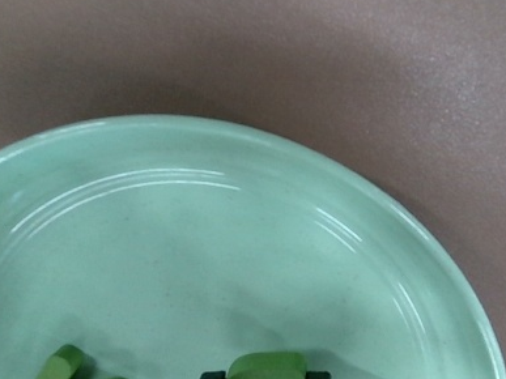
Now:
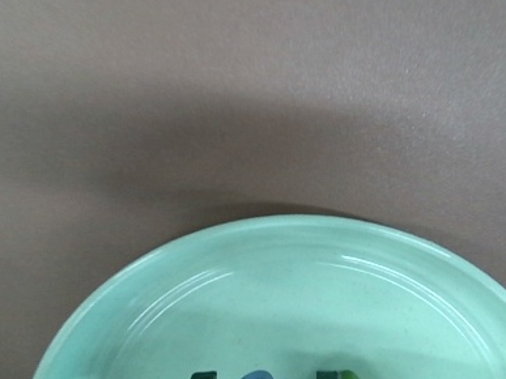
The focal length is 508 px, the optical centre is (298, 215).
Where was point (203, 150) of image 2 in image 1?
[165, 29]
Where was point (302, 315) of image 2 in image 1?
[232, 253]
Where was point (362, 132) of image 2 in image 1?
[356, 59]
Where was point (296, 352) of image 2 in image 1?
[214, 292]
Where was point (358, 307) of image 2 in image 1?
[297, 261]
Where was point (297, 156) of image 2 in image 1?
[273, 66]
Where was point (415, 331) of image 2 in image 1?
[353, 304]
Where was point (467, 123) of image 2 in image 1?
[479, 83]
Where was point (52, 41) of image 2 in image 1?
out of view
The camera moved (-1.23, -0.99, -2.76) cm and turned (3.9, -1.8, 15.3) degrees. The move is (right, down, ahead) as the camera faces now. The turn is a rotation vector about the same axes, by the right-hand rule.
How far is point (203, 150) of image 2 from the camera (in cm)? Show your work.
Match in image 1: (165, 29)
Lens distortion: small
With the camera's turn undone = (165, 29) rotated by (-3.9, 1.8, -15.3) degrees = (146, 106)
Parallax in x = 146 − 203 = -57 px
Pixels from centre = 146 − 298 = -152 px
Depth = (focal length × move right − pixels from centre × move ahead) / parallax = (508 × (-1.23) − (-152) × (-2.76)) / (-57) = (-624.84 − 419.52) / (-57) = -1044.36 / (-57) = 18.3 cm
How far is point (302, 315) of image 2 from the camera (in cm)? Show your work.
Match in image 1: (232, 253)
Lens distortion: small
With the camera's turn undone = (232, 253) rotated by (-3.9, 1.8, -15.3) degrees = (265, 302)
Parallax in x = 265 − 302 = -37 px
Pixels from centre = 265 − 298 = -33 px
Depth = (focal length × move right − pixels from centre × move ahead) / parallax = (508 × (-1.23) − (-33) × (-2.76)) / (-37) = (-624.84 − 91.08) / (-37) = -715.92 / (-37) = 19.3 cm
